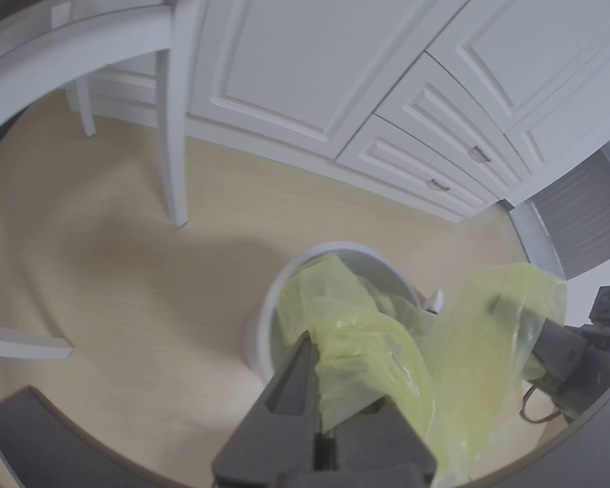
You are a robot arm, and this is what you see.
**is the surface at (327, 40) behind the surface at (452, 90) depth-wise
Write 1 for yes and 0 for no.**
0

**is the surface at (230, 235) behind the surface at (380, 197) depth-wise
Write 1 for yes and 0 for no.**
0

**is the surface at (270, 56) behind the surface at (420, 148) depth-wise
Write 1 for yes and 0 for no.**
0

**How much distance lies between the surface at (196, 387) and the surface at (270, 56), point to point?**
613mm

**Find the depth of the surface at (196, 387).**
316mm

